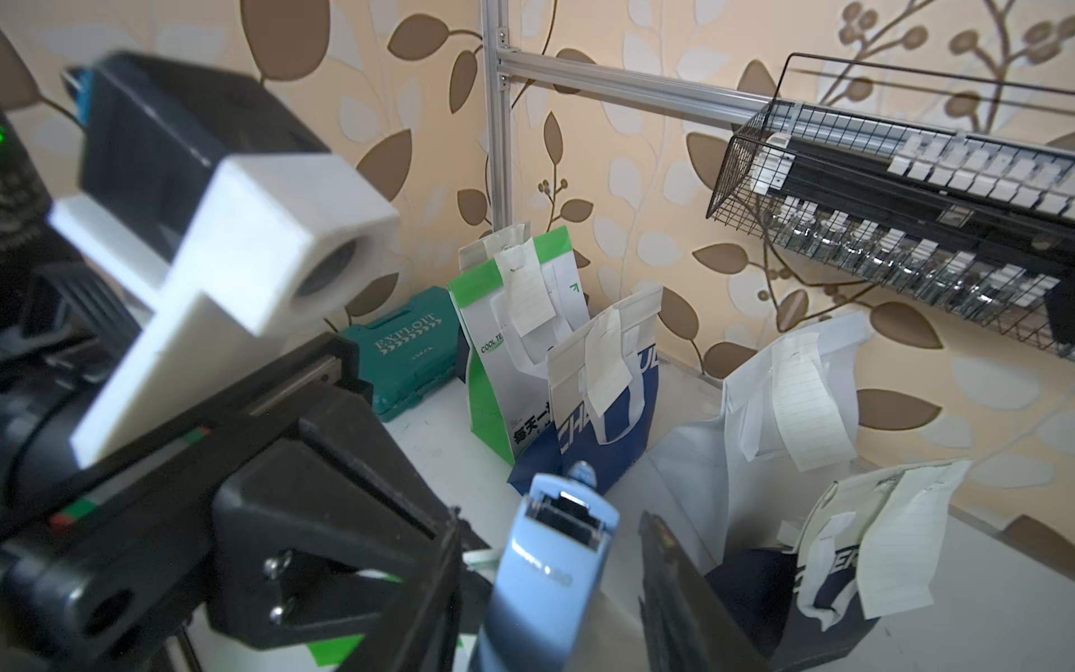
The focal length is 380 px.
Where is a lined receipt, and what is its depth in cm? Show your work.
Location: (804, 404)
Edge pixels: (774, 411), (830, 393)
Size in pixels = √((830 − 774)² + (411 − 393)²) = 59 px
True size ≈ 7.0 cm
Distance from the camera = focal length × true size ÷ size in pixels = 380 × 7.0 ÷ 59 = 45.1 cm
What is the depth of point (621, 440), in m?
0.50
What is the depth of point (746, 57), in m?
0.46
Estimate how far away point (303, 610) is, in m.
0.12
